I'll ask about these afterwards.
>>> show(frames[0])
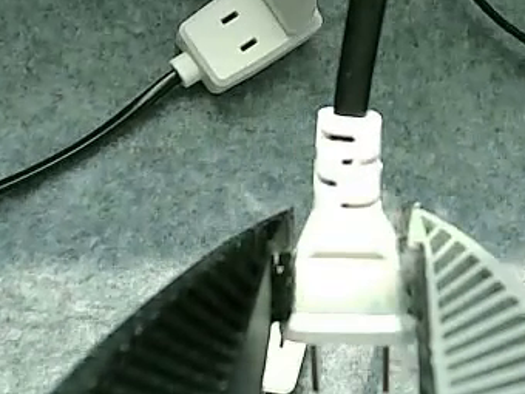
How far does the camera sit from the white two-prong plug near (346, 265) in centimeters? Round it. ~13 centimetres.
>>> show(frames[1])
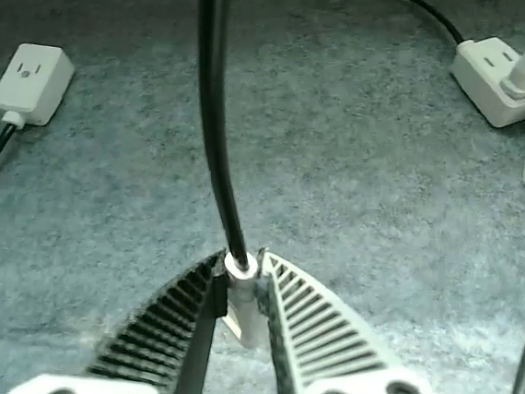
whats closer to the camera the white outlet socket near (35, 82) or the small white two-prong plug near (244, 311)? The small white two-prong plug.
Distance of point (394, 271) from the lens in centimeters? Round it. ~20 centimetres.
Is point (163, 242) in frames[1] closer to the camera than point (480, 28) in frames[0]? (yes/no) Yes.
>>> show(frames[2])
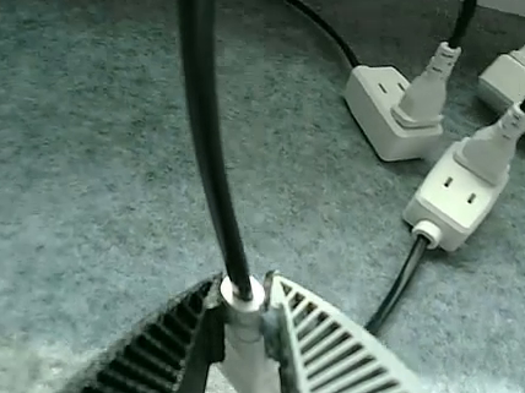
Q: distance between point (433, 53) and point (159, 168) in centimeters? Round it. ~20 centimetres.
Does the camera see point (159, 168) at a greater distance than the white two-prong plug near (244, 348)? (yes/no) Yes.
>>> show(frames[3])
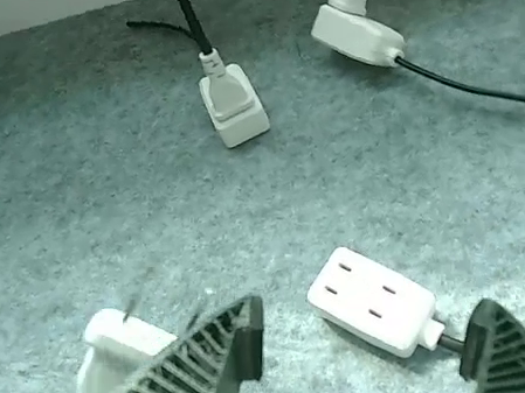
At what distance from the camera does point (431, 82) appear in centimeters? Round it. ~29 centimetres.
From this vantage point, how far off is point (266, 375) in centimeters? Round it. ~23 centimetres.
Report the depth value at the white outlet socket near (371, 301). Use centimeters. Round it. ~21 centimetres.
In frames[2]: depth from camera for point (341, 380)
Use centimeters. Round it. ~9 centimetres.
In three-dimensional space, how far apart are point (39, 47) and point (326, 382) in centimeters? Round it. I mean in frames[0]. ~16 centimetres.
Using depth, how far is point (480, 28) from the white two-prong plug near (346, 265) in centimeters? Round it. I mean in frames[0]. ~20 centimetres.
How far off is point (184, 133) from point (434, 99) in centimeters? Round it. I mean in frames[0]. ~10 centimetres.
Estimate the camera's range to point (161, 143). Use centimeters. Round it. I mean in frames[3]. ~34 centimetres.
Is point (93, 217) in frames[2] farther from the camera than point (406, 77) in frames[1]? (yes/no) No.
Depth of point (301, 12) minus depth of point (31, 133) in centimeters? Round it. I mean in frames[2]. ~11 centimetres.
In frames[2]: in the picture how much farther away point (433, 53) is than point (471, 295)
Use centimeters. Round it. ~11 centimetres.
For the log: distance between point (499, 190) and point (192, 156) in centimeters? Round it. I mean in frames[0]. ~13 centimetres.
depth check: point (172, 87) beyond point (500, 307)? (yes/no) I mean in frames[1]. Yes.
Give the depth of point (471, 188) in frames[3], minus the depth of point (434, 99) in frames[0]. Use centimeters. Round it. -4 centimetres.
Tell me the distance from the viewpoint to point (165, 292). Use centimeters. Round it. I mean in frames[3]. ~28 centimetres.
